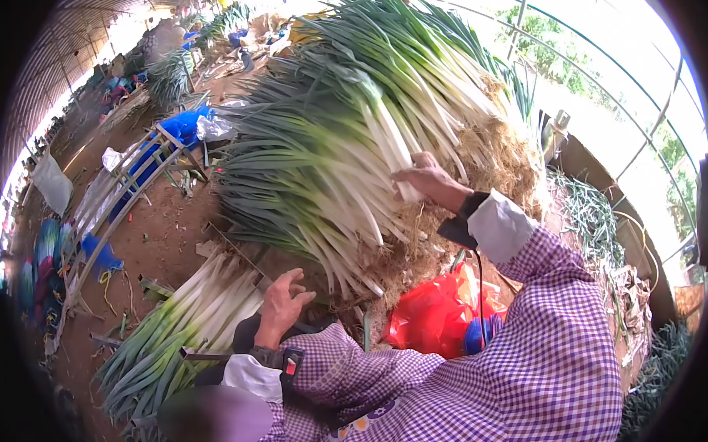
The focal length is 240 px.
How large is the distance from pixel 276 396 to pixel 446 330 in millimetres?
661

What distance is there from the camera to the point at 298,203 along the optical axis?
32.83 inches

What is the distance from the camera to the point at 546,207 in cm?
101.3

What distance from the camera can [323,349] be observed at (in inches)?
16.46

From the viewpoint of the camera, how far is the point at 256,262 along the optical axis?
0.962 meters

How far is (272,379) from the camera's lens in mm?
298

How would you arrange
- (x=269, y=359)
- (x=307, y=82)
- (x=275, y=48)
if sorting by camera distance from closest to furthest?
(x=269, y=359) < (x=307, y=82) < (x=275, y=48)

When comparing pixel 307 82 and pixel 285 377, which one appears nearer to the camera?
pixel 285 377

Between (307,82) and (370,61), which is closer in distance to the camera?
(370,61)

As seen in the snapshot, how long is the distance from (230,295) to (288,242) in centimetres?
38.0

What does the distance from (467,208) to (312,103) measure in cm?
63.2

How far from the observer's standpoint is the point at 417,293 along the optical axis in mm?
821

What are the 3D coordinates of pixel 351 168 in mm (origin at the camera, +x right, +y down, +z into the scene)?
(-9, -159, 713)

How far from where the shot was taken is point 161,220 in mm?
1112

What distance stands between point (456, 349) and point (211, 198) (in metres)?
1.458

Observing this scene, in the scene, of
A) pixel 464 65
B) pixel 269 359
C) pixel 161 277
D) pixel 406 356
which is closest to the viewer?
pixel 269 359

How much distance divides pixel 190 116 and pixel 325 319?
72.39 inches

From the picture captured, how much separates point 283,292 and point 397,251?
385mm

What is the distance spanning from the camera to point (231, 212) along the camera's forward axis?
1071 mm

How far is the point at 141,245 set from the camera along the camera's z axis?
1.007 m

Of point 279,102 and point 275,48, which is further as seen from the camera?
point 275,48

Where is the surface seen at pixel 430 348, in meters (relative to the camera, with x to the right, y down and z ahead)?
(0.292, 0.491, 0.777)

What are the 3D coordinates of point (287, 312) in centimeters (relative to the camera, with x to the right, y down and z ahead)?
(-11.6, 16.1, 38.2)
